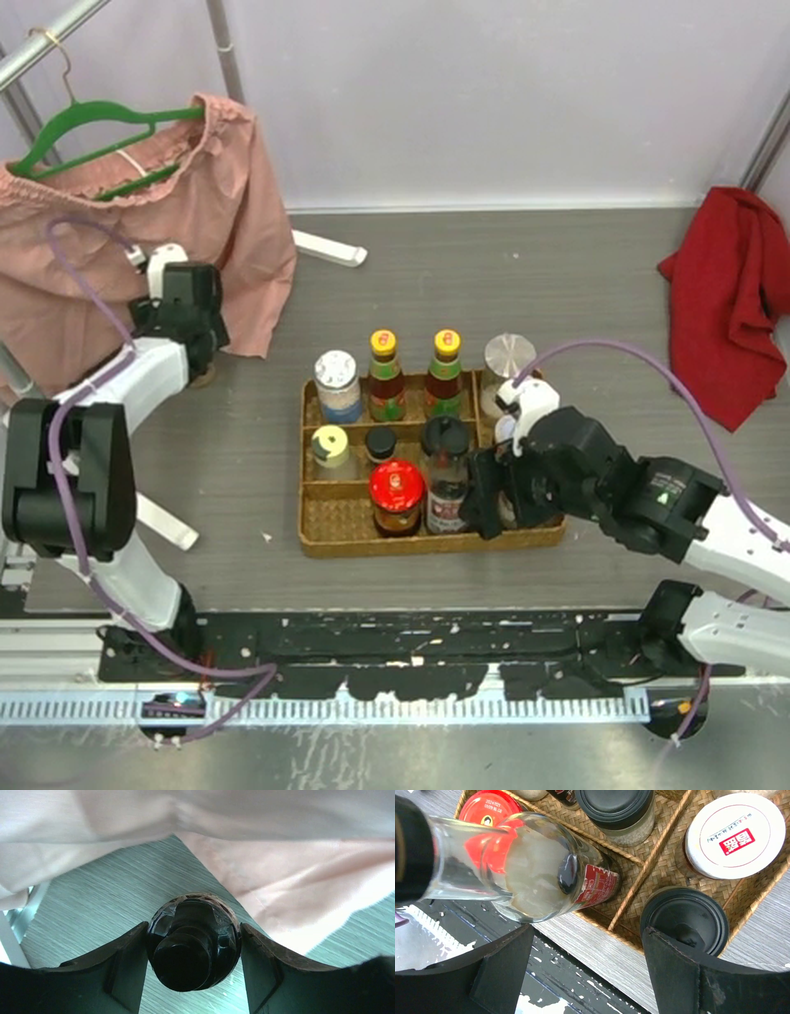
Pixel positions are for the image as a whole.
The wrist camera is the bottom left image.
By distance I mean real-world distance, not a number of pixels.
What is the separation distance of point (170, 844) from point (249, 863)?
0.092 metres

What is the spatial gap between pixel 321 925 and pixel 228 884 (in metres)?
0.098

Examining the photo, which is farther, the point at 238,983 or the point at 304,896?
the point at 238,983

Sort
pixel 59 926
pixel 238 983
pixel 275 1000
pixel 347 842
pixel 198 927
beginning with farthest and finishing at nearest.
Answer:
pixel 59 926, pixel 238 983, pixel 347 842, pixel 198 927, pixel 275 1000

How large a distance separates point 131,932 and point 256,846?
16.1 cm

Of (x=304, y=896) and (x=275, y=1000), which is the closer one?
(x=275, y=1000)

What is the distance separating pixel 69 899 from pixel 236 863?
0.202 meters

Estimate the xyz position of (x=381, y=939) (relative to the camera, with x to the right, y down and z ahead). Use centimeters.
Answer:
(19.2, 3.7, 20.7)

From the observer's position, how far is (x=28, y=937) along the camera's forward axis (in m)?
0.244

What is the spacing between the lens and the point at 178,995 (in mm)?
225

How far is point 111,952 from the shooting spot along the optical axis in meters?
0.089

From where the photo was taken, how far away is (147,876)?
0.232 metres

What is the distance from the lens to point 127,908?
0.233 meters

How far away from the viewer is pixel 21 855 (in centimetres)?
16.0

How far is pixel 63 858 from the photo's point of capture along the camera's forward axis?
0.568 ft

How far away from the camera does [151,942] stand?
12.6 centimetres

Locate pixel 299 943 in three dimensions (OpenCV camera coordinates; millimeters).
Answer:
(101, 40, 198)

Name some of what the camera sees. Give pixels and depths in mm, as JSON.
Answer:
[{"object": "dark bottle", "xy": [192, 941], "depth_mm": 98}, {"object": "hanging pink cloth", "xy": [279, 883], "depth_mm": 212}, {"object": "table", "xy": [107, 893], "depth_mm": 236}]
